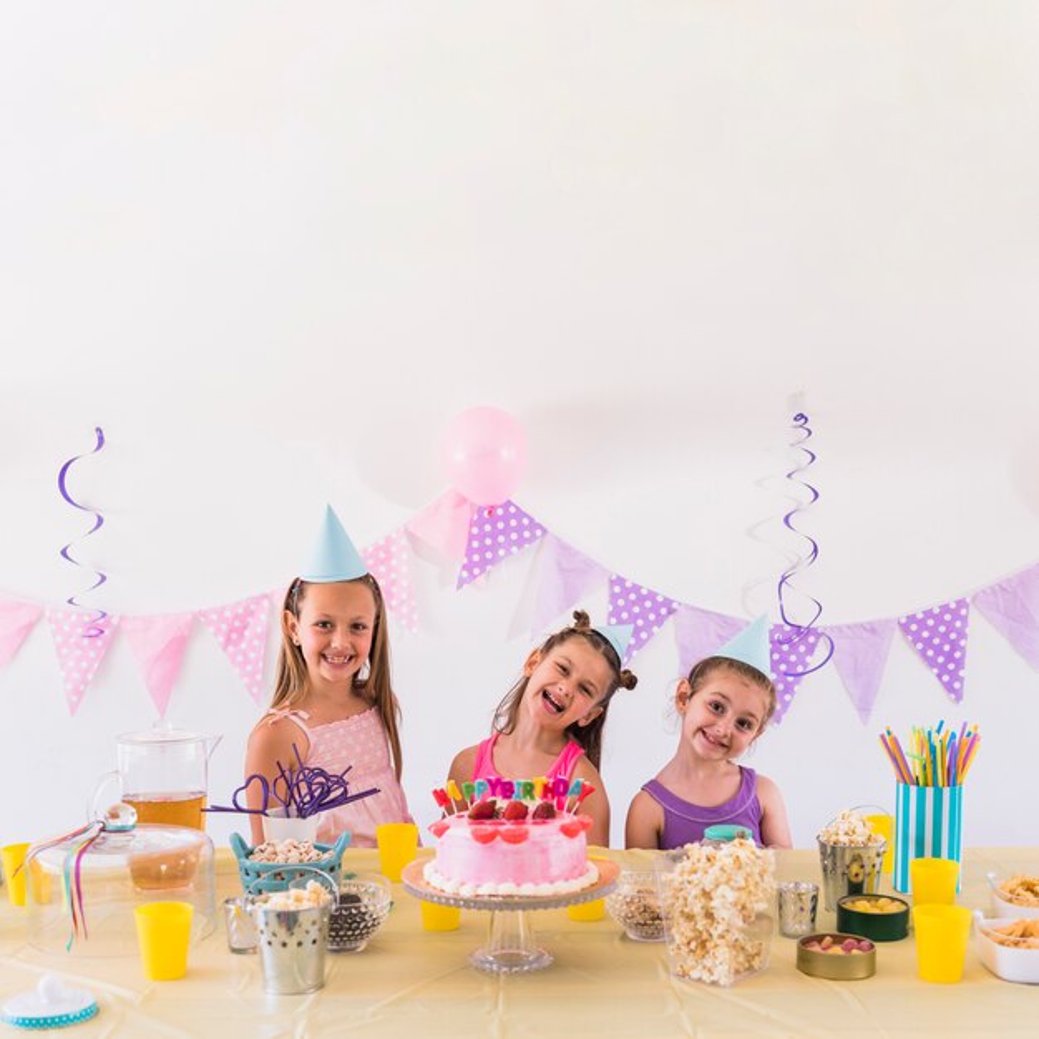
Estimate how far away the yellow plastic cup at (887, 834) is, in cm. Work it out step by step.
Edges: (871, 813), (890, 875)
Real size ≈ 9.7 cm
Size in the image = sqrt((890 - 871)^2 + (875 - 813)^2) = 65 px
Focal length ≈ 1330 px
Distance from the camera = focal length * real size / size in the image = 1330 * 9.7 / 65 = 198.5 cm
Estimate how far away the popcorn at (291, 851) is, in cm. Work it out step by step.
Edges: (251, 852), (323, 853)
Real size ≈ 9.1 cm
Size in the image = sqrt((323 - 251)^2 + (853 - 852)^2) = 72 px
Distance from the camera = focal length * real size / size in the image = 1330 * 9.1 / 72 = 168.1 cm
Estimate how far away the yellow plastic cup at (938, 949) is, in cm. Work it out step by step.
Edges: (940, 904), (940, 984)
Real size ≈ 8.8 cm
Size in the image = 984 - 904 = 80 px
Distance from the camera = focal length * real size / size in the image = 1330 * 8.8 / 80 = 146.3 cm
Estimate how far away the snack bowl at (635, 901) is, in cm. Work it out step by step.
Edges: (635, 871), (635, 941)
Real size ≈ 8.6 cm
Size in the image = 941 - 871 = 70 px
Distance from the camera = focal length * real size / size in the image = 1330 * 8.6 / 70 = 163.4 cm
